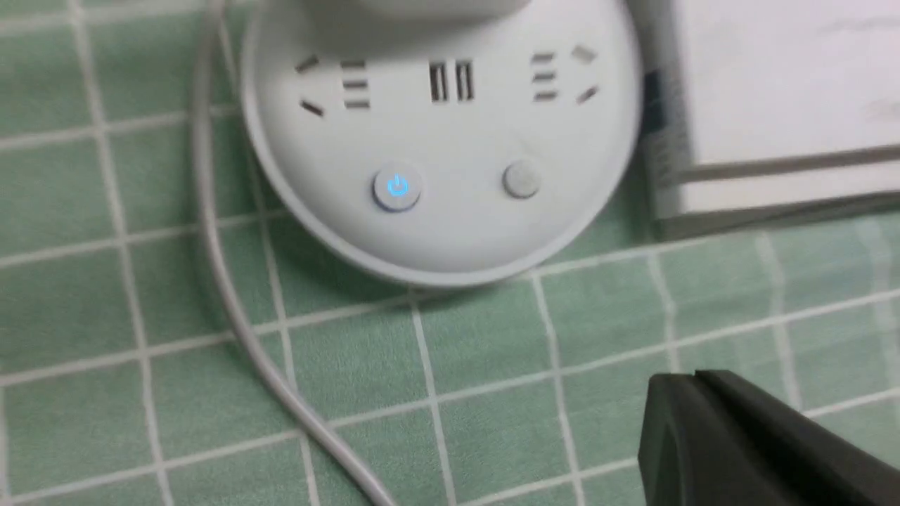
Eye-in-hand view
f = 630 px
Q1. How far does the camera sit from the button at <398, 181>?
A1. 20.6cm

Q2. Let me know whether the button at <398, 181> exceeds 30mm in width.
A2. no

